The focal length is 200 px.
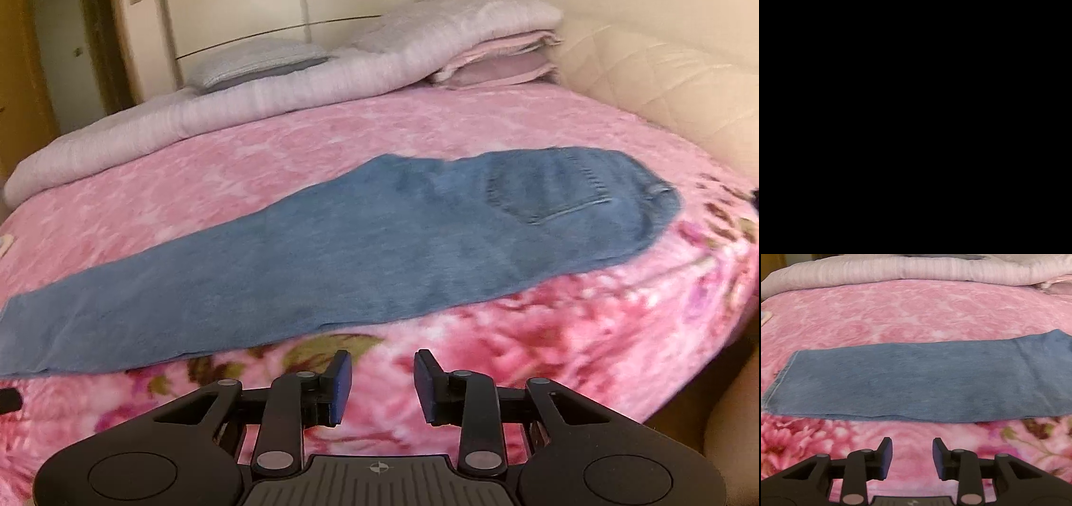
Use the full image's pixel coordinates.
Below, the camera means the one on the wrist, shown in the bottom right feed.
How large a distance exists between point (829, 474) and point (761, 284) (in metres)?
1.205

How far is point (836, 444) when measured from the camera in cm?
23.0

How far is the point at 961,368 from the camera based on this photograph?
0.333 m

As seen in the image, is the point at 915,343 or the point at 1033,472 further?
the point at 915,343

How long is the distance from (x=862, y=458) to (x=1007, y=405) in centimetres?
24.4

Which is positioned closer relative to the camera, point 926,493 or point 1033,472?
point 1033,472

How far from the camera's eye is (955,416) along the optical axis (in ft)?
0.855

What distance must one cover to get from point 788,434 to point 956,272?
2.778ft

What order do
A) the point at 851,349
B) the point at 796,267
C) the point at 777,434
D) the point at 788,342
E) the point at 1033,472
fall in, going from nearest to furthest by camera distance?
the point at 1033,472, the point at 777,434, the point at 851,349, the point at 788,342, the point at 796,267

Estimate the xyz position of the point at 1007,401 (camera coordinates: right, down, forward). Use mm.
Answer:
(137, 30, 278)

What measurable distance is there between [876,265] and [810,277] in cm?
31.8

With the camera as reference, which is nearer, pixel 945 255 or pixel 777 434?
pixel 777 434

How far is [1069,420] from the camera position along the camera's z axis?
24.7 centimetres

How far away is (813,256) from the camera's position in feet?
6.973

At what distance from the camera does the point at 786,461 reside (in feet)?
0.673

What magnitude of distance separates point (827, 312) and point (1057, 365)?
2.109 feet

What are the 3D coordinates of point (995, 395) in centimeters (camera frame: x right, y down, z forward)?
(11.9, 2.2, 28.6)

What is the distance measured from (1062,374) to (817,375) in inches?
18.40

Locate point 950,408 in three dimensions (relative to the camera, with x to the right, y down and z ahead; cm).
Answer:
(4.7, 3.9, 27.0)

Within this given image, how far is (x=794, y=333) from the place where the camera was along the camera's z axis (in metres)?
0.481

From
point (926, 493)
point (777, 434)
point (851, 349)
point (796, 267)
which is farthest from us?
point (796, 267)

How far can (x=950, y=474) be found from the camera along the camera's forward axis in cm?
9.4

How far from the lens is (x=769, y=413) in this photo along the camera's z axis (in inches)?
10.24
